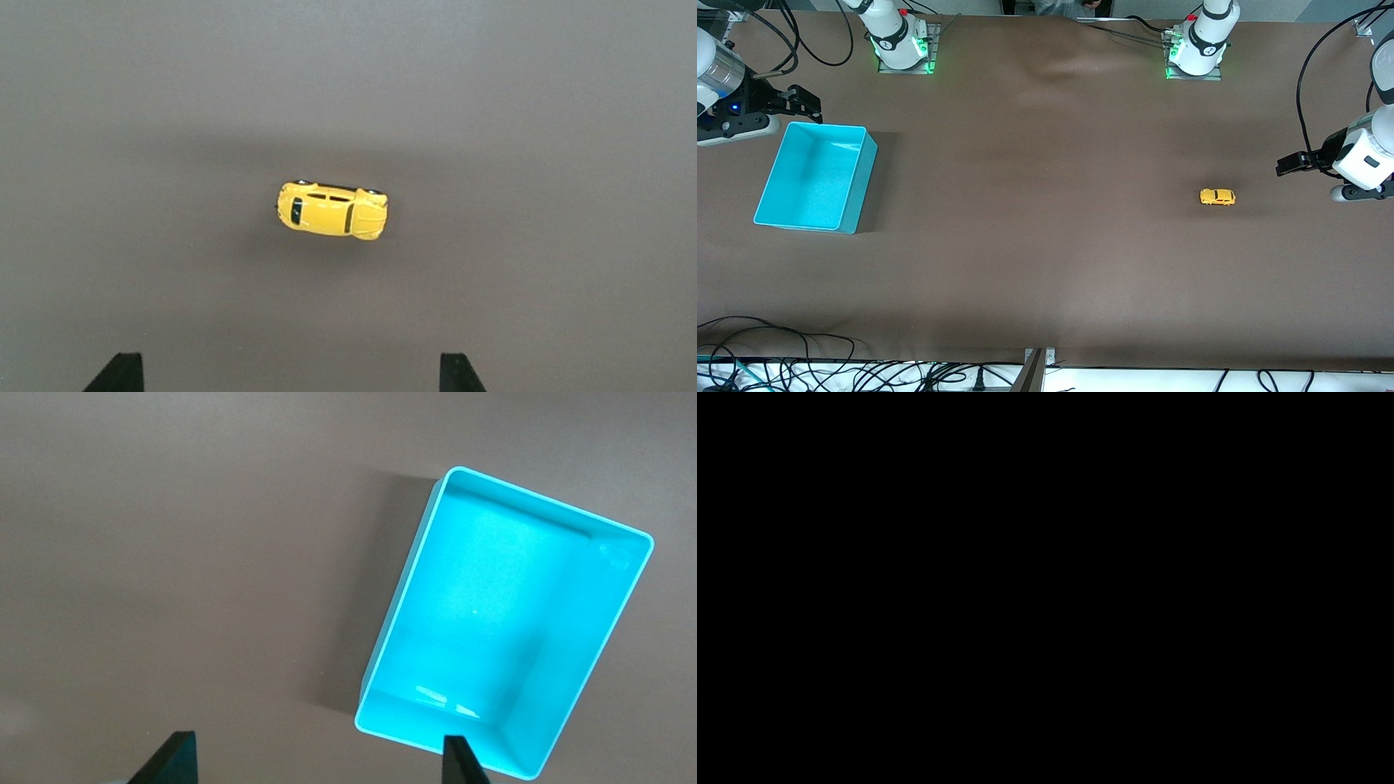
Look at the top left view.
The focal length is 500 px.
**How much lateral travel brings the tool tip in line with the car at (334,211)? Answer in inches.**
About 0.7 in right.

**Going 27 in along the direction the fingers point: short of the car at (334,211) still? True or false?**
False.

